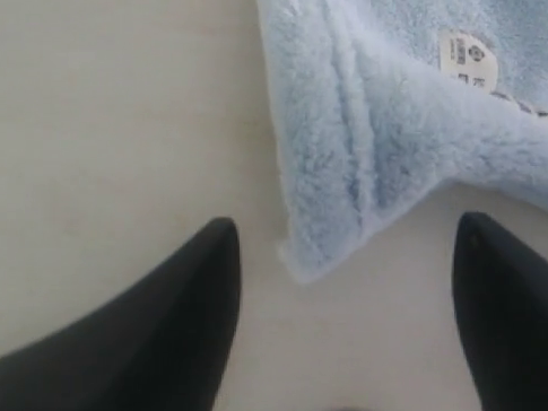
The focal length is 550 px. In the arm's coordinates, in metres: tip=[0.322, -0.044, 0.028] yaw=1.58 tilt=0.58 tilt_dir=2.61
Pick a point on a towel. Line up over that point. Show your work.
Towel: at (506, 40)
Where the gripper would land: (314, 265)
Error right in the image ≈ 0.070 m
Error up in the image ≈ 0.072 m
Image right, in the arm's axes = (cos(yaw), sin(yaw)) = (cos(1.58), sin(1.58)) = (-0.009, 1.000)
Image up, in the arm's axes = (-sin(yaw), cos(yaw)) = (-1.000, -0.009)
Move = error right × image right + error up × image up = 0.070 × (-0.009, 1.000) + 0.072 × (-1.000, -0.009) = (-0.073, 0.069) m
Target = tip + move = (0.322, -0.044) + (-0.073, 0.069) = (0.249, 0.025) m
Length of the move = √((-0.073)² + 0.069²) = 0.100 m
Lined up already (within 0.02 m)? 0.100 ≥ 0.02, so no
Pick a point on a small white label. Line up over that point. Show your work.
Small white label: at (469, 61)
Where the gripper would land: (314, 265)
Error right in the image ≈ 0.055 m
Error up in the image ≈ 0.064 m
Image right, in the arm's axes = (cos(yaw), sin(yaw)) = (cos(1.58), sin(1.58)) = (-0.009, 1.000)
Image up, in the arm's axes = (-sin(yaw), cos(yaw)) = (-1.000, -0.009)
Move = error right × image right + error up × image up = 0.055 × (-0.009, 1.000) + 0.064 × (-1.000, -0.009) = (-0.064, 0.054) m
Target = tip + move = (0.322, -0.044) + (-0.064, 0.054) = (0.258, 0.010) m
Length of the move = √((-0.064)² + 0.054²) = 0.084 m
Lined up already (within 0.02 m)? 0.084 ≥ 0.02, so no
